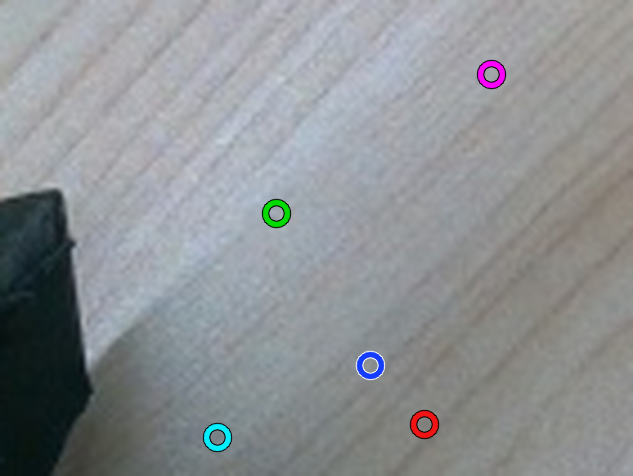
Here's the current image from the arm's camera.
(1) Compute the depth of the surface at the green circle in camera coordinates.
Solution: approx. 11.1 centimeters
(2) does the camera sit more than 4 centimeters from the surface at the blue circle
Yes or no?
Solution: yes
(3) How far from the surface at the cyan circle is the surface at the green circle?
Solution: approx. 2.6 centimeters
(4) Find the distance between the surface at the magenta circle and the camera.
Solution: approx. 11.8 centimeters
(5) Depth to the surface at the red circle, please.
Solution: approx. 9.9 centimeters
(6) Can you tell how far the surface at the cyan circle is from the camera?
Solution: approx. 10.0 centimeters
